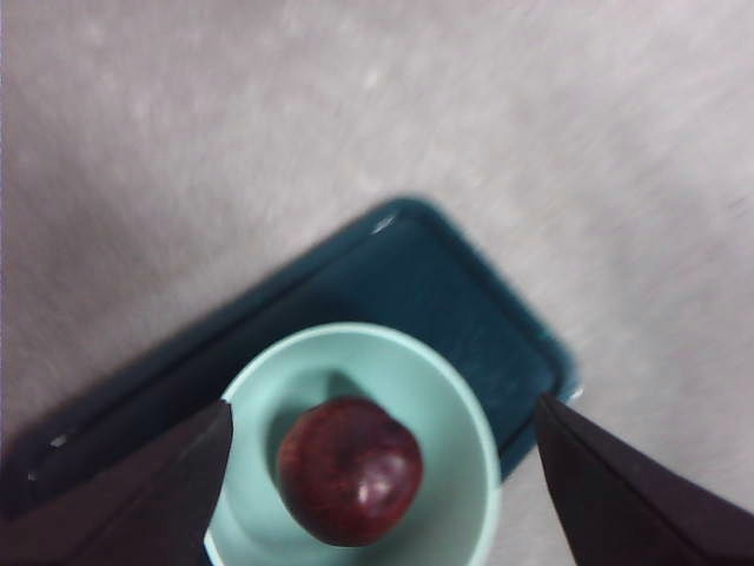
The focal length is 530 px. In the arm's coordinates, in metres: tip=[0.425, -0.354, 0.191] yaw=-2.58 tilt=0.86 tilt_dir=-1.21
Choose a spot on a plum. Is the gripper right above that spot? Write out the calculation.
Plum: at (350, 469)
Where the gripper would land: (329, 477)
Gap right in the picture ≈ 0.007 m
Gap up in the picture ≈ 0.002 m
Picture right, in the arm's axes = (cos(yaw), sin(yaw)) = (cos(-2.58), sin(-2.58)) = (-0.846, -0.533)
Picture up, in the arm's axes = (-sin(yaw), cos(yaw)) = (0.533, -0.846)
Move = gap right × picture right + gap up × picture up = 0.007 × (-0.846, -0.533) + 0.002 × (0.533, -0.846) = (-0.005, -0.005) m
Goal = tip + move = (0.425, -0.354) + (-0.005, -0.005) = (0.420, -0.359) m
Distance to move = √((-0.005)² + (-0.005)²) = 0.007 m
Lined up (within 0.02 m)? 0.007 < 0.02, so yes
